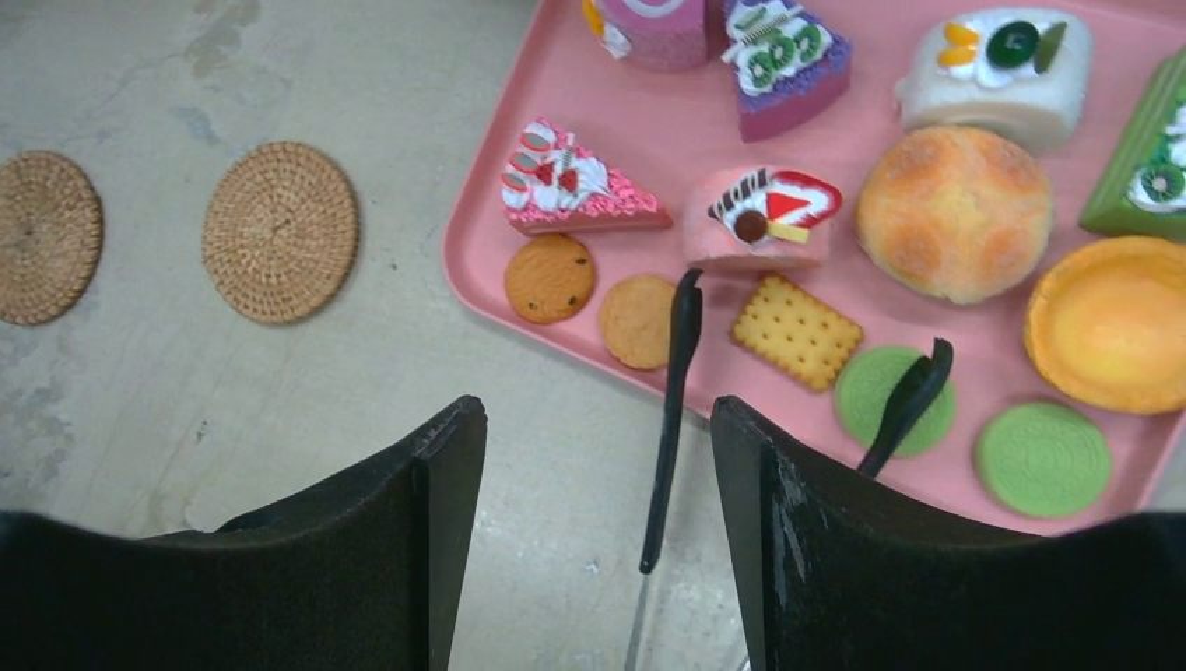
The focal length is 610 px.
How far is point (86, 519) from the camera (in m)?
0.355
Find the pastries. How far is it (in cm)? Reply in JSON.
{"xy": [954, 211], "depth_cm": 21.5}
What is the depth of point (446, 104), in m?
0.310
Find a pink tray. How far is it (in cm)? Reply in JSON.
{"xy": [686, 134], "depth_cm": 27.8}
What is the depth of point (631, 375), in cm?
27.5
